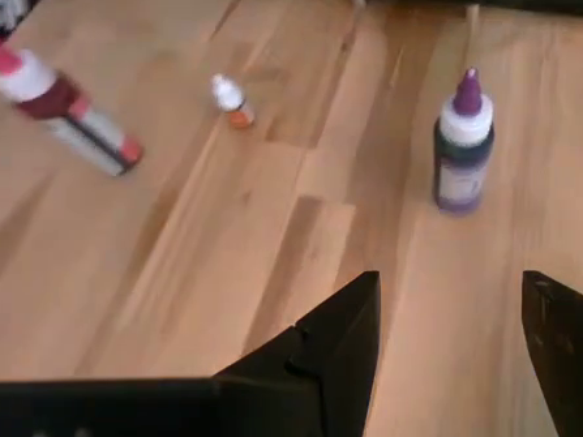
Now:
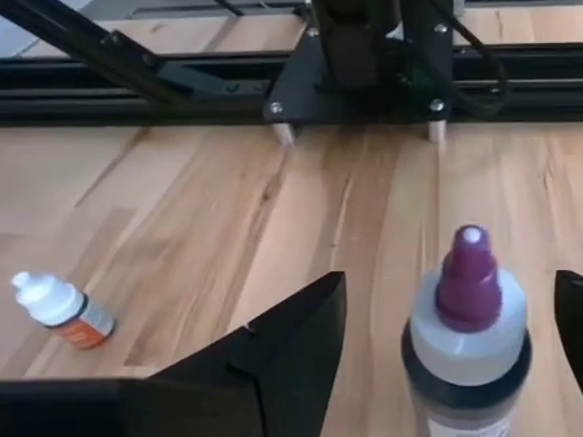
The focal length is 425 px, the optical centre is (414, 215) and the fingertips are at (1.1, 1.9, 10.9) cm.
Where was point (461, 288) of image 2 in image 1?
[464, 95]
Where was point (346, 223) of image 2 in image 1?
[399, 73]
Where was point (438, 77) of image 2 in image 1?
out of view
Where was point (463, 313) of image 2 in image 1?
[464, 106]
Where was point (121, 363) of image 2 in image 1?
[263, 139]
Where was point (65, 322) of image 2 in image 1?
[234, 110]
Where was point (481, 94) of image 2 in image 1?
out of view
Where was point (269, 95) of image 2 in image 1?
out of view
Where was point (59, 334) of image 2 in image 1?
[227, 116]
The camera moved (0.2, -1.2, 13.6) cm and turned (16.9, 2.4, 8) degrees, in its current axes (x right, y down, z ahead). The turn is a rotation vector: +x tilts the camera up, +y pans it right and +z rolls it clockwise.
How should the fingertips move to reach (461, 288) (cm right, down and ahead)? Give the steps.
In image 1: (464, 95)
Lens distortion: small
With the camera's turn undone = (464, 95) rotated by (-16.9, -2.4, -8) degrees = (436, 219)
Disparity in y = 219 - 288 = -69 px
Pixels from centre = 219 - 215 = 4 px
Depth = (focal length × move down - pixels from centre × move ahead) / disparity = (425 × (-1.2) - 4 × 13.6) / (-69) = (-510 - 54.4) / (-69) = -564.4 / (-69) = 8.2 cm
Right of the camera = (x - centre x) × depth / focal length = (461 - 414) × 8.2 / 425 = 0.9 cm
Down from the camera = (y - centre y) × depth / focal length = (288 - 215) × 8.2 / 425 = 1.4 cm
Offset = (right, down, depth) - fingertips = (0.9, 1.4, 8.2) - (1.1, 1.9, 10.9) = (-0.2, -0.5, -2.7) cm
Would closing now pinch that exact spot? maybe
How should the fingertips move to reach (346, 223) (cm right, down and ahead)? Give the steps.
In image 1: (399, 73)
Lens distortion: small
With the camera's turn undone = (399, 73) rotated by (-16.9, -2.4, -8) degrees = (372, 207)
Disparity in x = 372 - 346 = 26 px
Pixels from centre = 372 - 414 = -42 px
Depth = (focal length × move right - pixels from centre × move ahead) / disparity = (425 × 0.2 - (-42) × 13.6) / 26 = (85 - (-571.2)) / 26 = 656.2 / 26 = 25.2 cm
Right of the camera = (x - centre x) × depth / focal length = (346 - 414) × 25.2 / 425 = -4.0 cm
Down from the camera = (y - centre y) × depth / focal length = (223 - 215) × 25.2 / 425 = 0.5 cm
Offset = (right, down, depth) - fingertips = (-4.0, 0.5, 25.2) - (1.1, 1.9, 10.9) = (-5.1, -1.4, 14.3) cm
Would closing now pinch that exact spot? no
